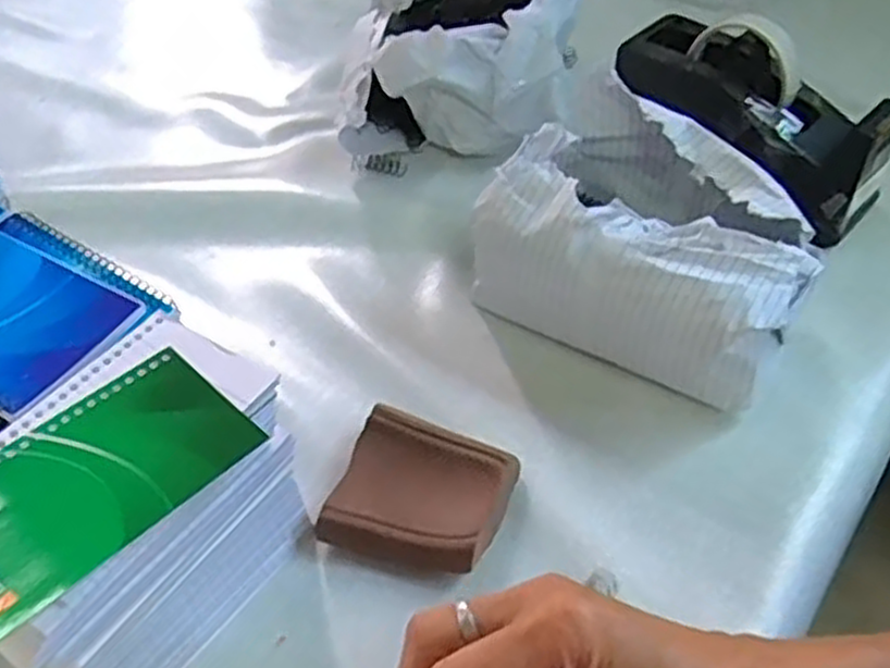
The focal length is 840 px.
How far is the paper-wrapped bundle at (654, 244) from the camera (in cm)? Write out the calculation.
Opposite edges: (500, 164), (789, 320)
Real size ≈ 20.8 cm
Apparent size = √((789 - 500)² + (320 - 164)²) = 328 px
Distance from the camera = focal length · real size / apparent size = 840 · 20.8 / 328 = 53.3 cm
